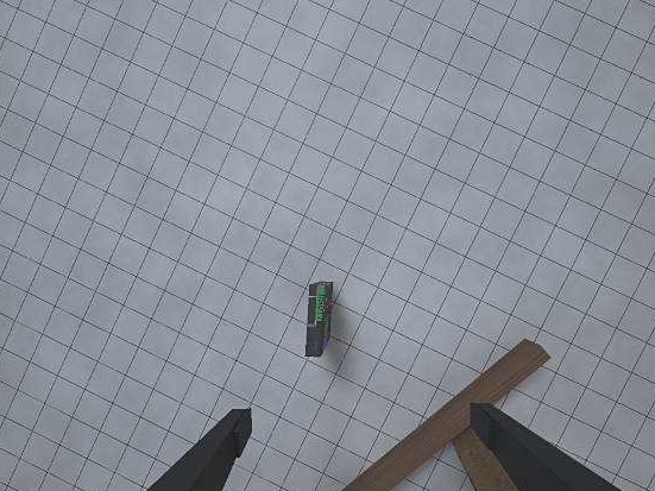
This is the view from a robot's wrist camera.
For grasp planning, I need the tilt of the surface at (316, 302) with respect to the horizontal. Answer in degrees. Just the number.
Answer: 2
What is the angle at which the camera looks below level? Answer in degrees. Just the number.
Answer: 83
